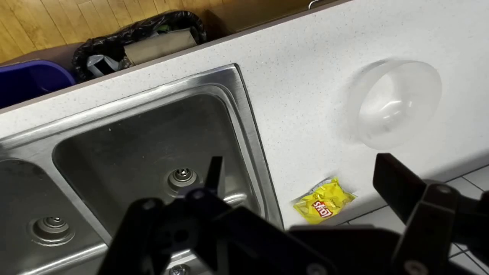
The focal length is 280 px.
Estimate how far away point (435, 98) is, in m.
0.636
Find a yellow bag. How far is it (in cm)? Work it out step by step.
Pixel: (324, 200)
Edges: (303, 217), (342, 188)
Size in the image = √((342 − 303)² + (217 − 188)²) = 49 px
Physical size ≈ 13.1 cm
Distance = focal length × physical size ÷ size in the image = 280 × 13.1 ÷ 49 = 74.9 cm
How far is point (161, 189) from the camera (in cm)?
79.6
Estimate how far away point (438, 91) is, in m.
0.627
